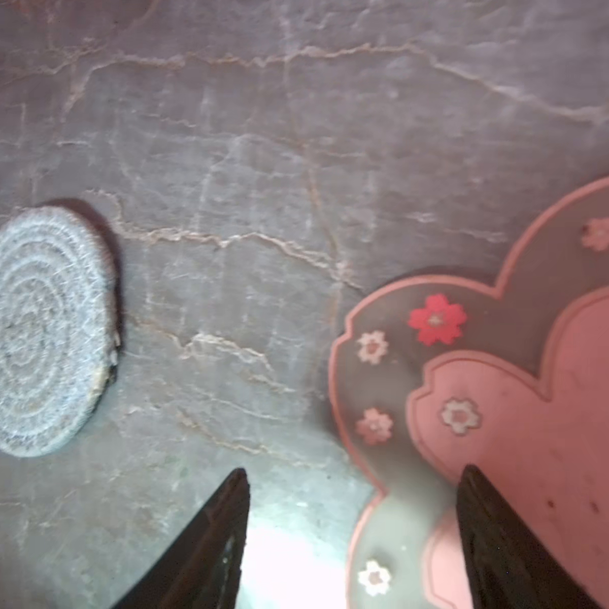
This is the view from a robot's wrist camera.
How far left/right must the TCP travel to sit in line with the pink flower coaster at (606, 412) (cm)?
right by 6.7 centimetres
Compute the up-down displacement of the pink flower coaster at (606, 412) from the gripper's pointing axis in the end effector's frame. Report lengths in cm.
up by 2.4 centimetres
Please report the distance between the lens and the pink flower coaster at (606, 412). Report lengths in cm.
8.9 centimetres
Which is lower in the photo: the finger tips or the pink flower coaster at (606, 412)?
the finger tips
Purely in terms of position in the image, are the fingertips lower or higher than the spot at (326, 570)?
higher
